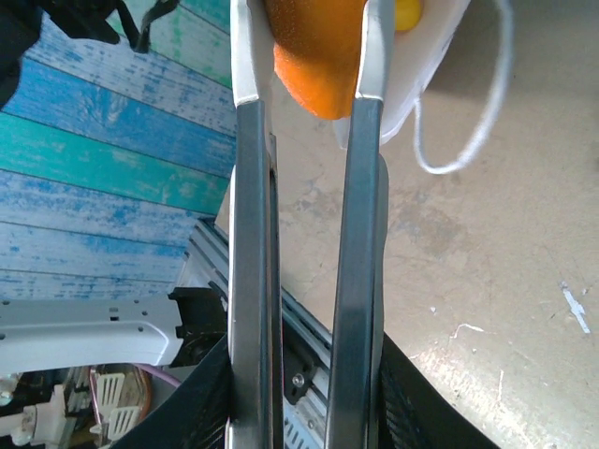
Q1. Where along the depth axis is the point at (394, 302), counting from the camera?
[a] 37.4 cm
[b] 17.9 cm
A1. [a] 37.4 cm

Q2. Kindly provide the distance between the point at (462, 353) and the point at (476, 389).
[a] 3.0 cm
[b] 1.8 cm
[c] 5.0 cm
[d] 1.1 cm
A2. [a] 3.0 cm

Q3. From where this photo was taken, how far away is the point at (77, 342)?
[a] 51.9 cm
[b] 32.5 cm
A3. [b] 32.5 cm

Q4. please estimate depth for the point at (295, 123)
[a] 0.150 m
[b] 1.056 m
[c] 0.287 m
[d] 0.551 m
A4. [d] 0.551 m

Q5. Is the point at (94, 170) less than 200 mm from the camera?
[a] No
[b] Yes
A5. [a] No

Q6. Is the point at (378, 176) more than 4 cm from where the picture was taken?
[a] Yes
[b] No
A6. [a] Yes

